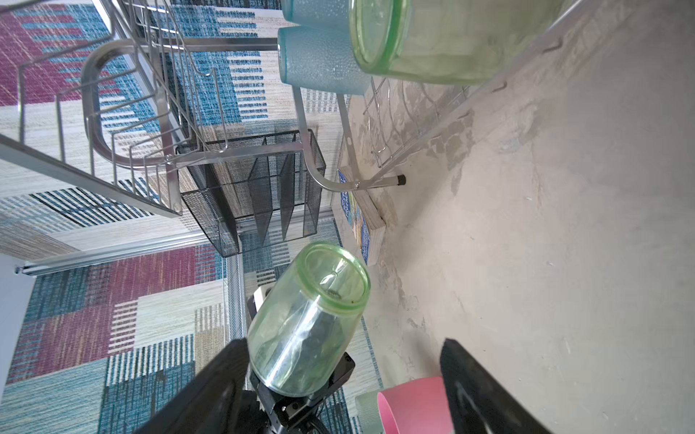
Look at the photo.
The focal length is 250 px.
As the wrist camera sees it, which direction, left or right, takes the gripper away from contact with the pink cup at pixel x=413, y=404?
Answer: left
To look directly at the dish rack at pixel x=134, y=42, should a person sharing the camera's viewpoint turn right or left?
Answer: left
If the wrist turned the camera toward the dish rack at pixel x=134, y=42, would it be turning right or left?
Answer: left
